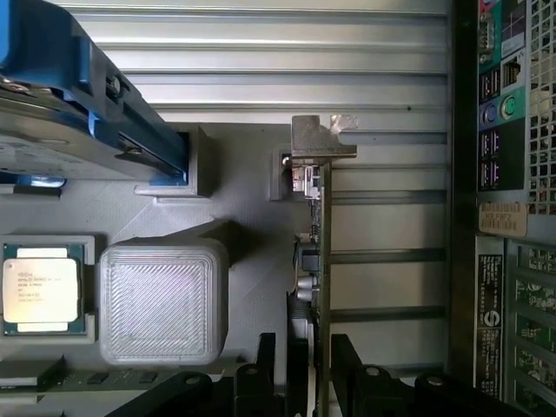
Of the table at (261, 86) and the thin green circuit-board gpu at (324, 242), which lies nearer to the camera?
the thin green circuit-board gpu
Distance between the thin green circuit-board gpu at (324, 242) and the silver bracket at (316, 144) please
5.4 cm
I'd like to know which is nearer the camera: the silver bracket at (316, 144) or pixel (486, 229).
the silver bracket at (316, 144)
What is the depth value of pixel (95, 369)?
21.4 cm
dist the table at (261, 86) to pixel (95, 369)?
21.0 cm
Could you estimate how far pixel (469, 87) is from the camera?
21.0 cm
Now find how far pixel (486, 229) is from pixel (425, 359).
9.8 cm
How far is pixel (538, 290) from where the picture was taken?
19.9 cm
